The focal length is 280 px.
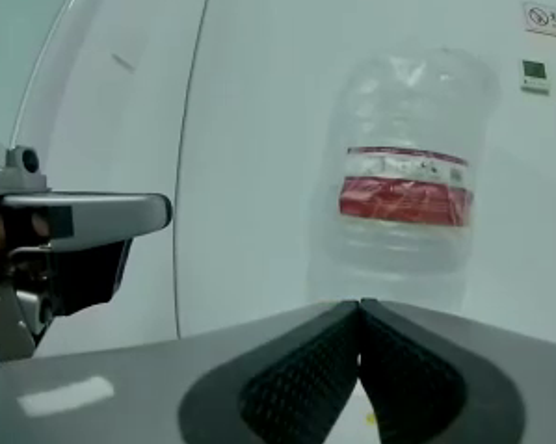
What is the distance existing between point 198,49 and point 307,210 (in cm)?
58.6

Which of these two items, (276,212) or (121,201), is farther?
(276,212)

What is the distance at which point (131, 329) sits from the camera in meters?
0.798

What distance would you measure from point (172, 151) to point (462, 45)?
2.734 ft

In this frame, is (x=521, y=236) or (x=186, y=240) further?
(x=186, y=240)

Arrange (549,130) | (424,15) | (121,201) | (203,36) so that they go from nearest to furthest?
(121,201)
(549,130)
(424,15)
(203,36)

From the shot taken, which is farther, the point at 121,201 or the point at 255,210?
the point at 255,210

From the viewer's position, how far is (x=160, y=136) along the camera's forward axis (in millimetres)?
775

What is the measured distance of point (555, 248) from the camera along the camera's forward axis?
1.512 ft

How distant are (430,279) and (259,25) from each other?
78.2 cm

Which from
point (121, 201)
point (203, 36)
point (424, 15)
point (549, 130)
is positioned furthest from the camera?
point (203, 36)

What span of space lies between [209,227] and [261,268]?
0.166 m

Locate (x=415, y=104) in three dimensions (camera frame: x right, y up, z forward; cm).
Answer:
(18.4, 15.8, 32.7)

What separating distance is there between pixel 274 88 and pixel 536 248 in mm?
763

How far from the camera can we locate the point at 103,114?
29.69 inches

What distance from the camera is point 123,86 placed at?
789 mm

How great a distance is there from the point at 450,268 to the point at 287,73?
0.601m

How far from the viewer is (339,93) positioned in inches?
24.60

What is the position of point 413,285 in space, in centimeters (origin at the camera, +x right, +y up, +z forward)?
(17.2, -8.9, 34.2)

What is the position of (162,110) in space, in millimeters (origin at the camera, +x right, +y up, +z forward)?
(-345, 304, 778)

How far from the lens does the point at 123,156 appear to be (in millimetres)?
816

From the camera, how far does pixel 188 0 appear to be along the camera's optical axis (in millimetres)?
776

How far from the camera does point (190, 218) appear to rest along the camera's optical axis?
74.3cm
